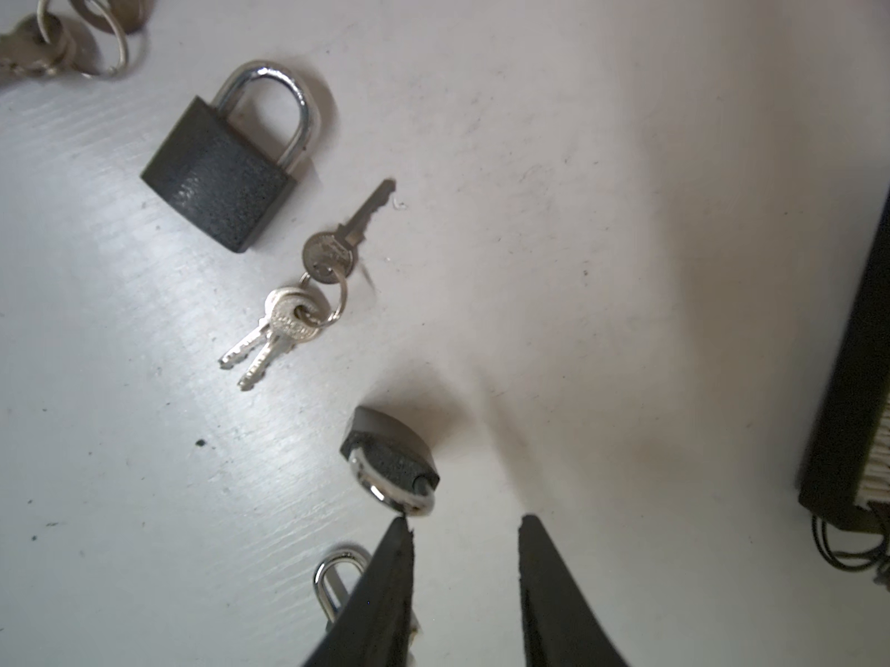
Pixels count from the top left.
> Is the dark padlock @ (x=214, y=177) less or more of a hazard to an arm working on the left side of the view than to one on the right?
More
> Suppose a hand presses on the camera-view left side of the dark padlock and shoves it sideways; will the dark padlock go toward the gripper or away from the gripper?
Toward the gripper
